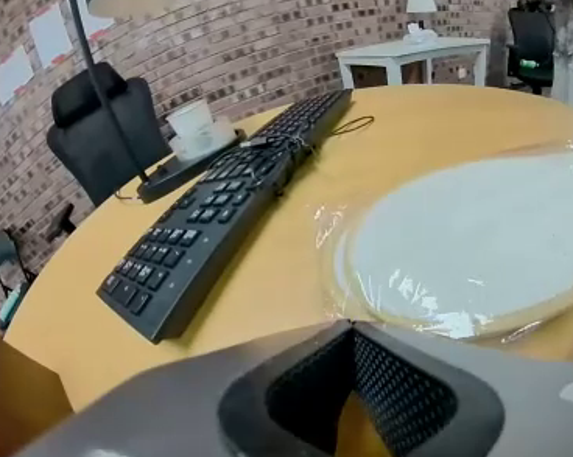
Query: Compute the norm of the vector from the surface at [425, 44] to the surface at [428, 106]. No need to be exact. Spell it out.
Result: one hundred thirteen centimetres
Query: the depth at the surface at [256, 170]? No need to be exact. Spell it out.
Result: twenty-three centimetres
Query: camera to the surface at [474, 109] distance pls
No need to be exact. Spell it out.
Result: twenty-four centimetres
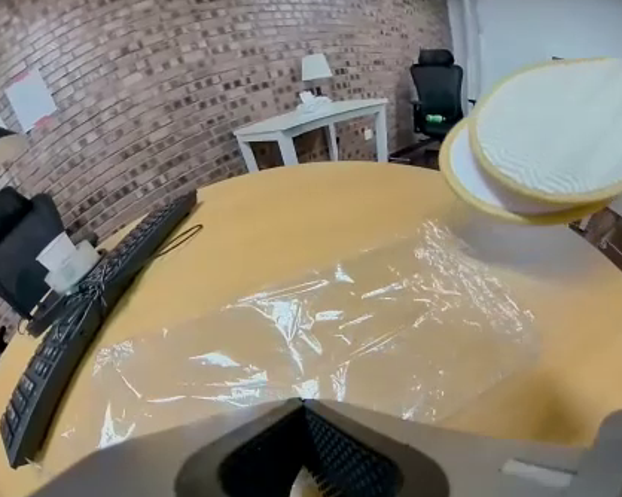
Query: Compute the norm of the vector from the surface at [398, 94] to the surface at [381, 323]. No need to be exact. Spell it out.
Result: two hundred ninety centimetres
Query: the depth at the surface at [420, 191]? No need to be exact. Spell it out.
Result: twenty-six centimetres
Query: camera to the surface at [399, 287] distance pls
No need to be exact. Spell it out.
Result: fifteen centimetres
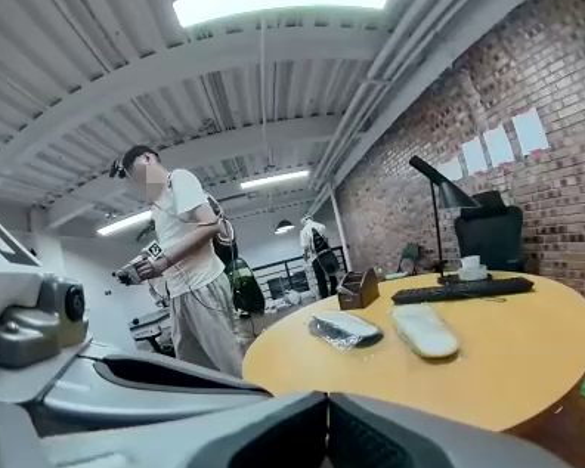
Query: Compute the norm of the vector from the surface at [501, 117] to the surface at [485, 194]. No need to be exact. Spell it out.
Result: sixty-seven centimetres
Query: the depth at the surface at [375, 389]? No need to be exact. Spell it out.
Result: twenty-eight centimetres
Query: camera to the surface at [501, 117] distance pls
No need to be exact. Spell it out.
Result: one hundred twenty-one centimetres
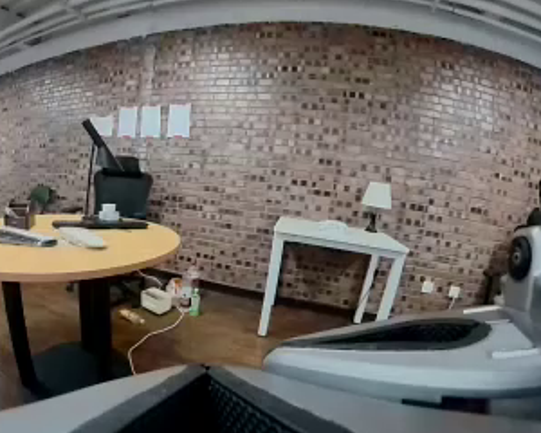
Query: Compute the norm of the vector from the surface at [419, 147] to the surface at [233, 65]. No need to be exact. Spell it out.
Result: one hundred sixty-four centimetres
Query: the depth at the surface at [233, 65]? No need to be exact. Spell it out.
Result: two hundred nineteen centimetres
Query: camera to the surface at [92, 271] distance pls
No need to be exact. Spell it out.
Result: sixty centimetres
